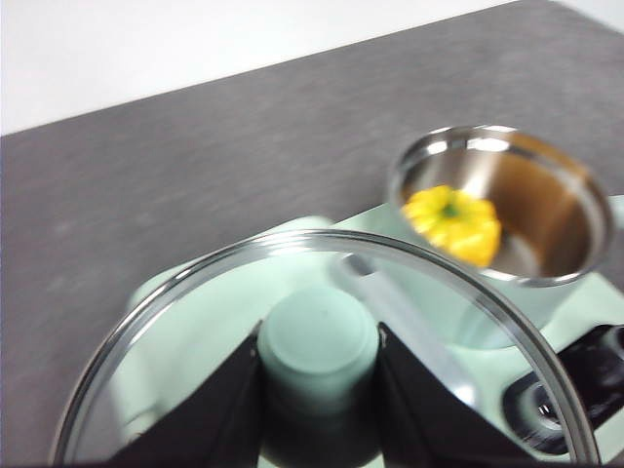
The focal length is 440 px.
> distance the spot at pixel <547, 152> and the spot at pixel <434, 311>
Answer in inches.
6.3
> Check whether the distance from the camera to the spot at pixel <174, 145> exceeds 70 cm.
no
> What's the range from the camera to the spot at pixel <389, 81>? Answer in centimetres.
67.7
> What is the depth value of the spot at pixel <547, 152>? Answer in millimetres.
356
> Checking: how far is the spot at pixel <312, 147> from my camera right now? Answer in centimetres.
56.7
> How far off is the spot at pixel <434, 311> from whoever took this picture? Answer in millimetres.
322
